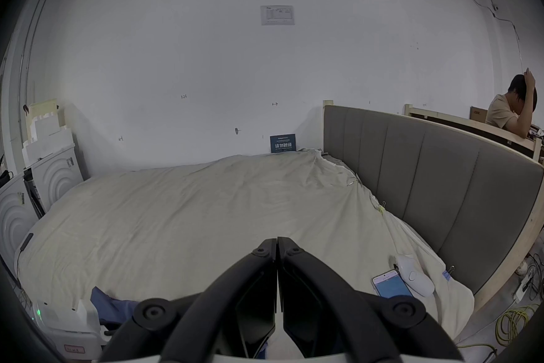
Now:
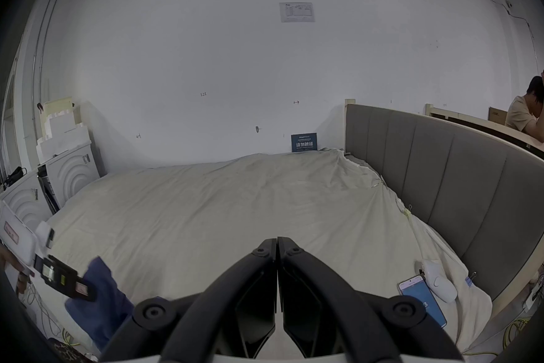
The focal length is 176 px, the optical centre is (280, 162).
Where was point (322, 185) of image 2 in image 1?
[298, 184]
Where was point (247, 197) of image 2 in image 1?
[225, 197]
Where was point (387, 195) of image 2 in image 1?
[362, 192]
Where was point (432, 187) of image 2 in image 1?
[405, 184]
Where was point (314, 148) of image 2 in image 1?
[293, 148]
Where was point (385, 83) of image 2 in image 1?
[363, 85]
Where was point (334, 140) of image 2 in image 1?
[313, 140]
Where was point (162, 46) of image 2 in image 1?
[144, 48]
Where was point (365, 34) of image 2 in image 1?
[344, 37]
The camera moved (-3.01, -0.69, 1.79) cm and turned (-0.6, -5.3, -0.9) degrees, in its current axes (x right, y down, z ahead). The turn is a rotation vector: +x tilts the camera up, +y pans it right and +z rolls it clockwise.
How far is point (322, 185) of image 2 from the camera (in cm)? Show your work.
Same point in image 1: (298, 184)
Lens distortion: small
With the camera's turn undone = (298, 184) rotated by (0.6, 5.3, 0.9) degrees = (314, 183)
Parallax in x = 314 − 322 = -8 px, too small to triangulate
Estimated depth ≈ 69.3 cm
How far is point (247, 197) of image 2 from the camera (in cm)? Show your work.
Same point in image 1: (225, 197)
Lens distortion: small
With the camera's turn undone = (225, 197) rotated by (0.6, 5.3, 0.9) degrees = (242, 194)
Parallax in x = 242 − 247 = -5 px, too small to triangulate
Estimated depth ≈ 66.9 cm
